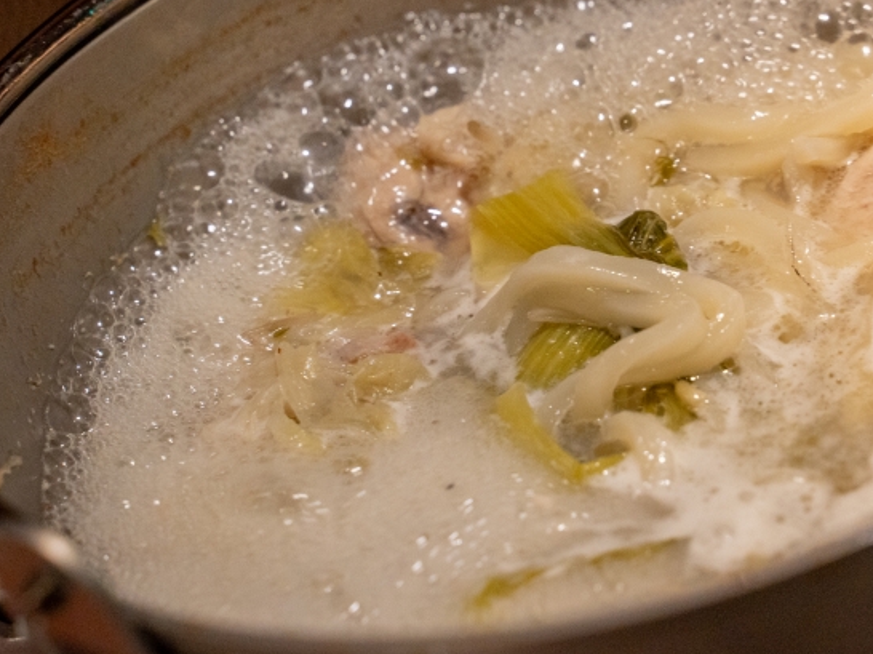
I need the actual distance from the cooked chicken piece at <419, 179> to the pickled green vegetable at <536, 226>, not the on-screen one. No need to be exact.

My estimate is 29 mm.

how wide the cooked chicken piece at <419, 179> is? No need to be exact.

Approximately 28 mm.

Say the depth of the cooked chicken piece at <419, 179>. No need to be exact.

Roughly 266 mm from the viewpoint.

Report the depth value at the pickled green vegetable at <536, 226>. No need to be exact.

It's 246 mm away.

